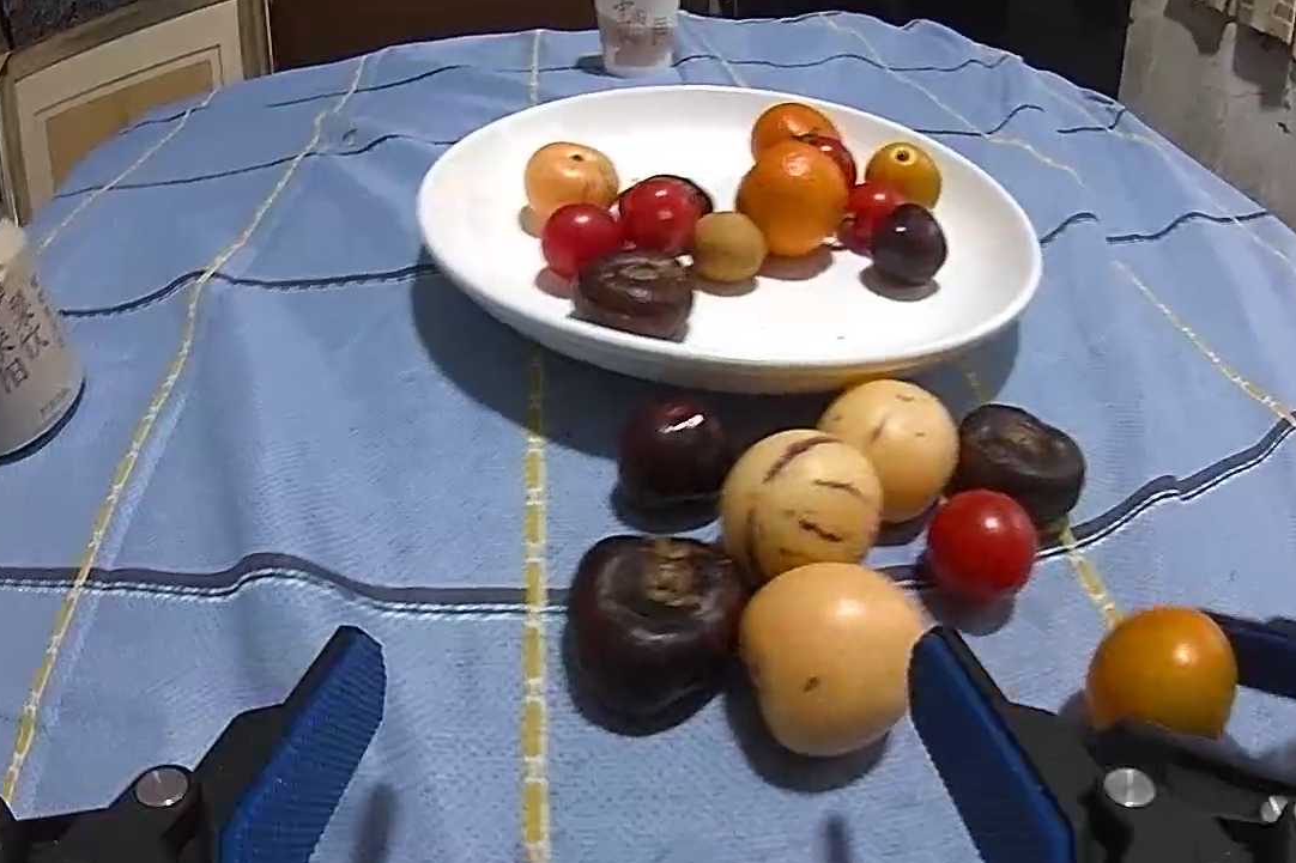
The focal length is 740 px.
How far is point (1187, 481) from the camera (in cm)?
21.0
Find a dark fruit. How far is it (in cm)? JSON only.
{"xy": [652, 606], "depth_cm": 16.0}
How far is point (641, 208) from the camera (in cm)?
25.5
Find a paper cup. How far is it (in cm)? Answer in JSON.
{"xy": [639, 1], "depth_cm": 47.2}
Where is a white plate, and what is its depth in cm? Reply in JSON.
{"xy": [824, 330], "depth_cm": 25.6}
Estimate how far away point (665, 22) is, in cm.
49.0
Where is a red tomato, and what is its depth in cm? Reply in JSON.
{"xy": [977, 536], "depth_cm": 17.0}
